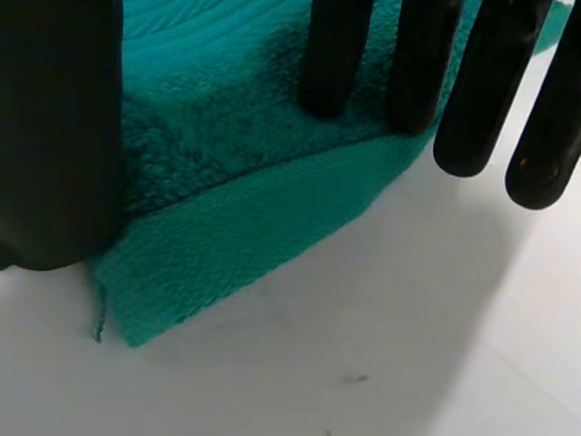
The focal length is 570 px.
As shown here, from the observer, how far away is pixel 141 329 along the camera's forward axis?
0.331 feet

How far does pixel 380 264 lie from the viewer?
0.14 meters

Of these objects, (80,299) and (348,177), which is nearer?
(80,299)

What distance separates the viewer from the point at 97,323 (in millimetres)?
99

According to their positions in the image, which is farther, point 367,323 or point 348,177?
point 348,177

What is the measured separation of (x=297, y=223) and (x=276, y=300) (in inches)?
0.75

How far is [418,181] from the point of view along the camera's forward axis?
0.17 metres

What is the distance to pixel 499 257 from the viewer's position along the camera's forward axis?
6.15 inches

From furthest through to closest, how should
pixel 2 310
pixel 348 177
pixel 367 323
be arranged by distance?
pixel 348 177, pixel 367 323, pixel 2 310

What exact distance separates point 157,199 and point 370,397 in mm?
57

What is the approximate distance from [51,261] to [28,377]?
0.066ft

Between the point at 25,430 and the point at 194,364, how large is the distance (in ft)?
0.09

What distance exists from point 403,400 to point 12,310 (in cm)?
7.1

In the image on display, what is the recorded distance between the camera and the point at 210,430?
93 mm

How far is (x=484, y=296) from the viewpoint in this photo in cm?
14.2

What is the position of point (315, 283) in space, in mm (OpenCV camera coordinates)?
(6, 14, 124)

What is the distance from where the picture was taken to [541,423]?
0.389 feet

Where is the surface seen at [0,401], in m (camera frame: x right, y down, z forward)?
(-0.041, 0.026, 0.086)

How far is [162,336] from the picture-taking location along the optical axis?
0.10 meters

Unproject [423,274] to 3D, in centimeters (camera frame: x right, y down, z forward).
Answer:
(3.3, 1.4, 13.9)

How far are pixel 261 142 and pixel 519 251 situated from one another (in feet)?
0.27

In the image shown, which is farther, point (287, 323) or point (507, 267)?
point (507, 267)

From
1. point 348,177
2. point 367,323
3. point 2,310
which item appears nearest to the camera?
point 2,310
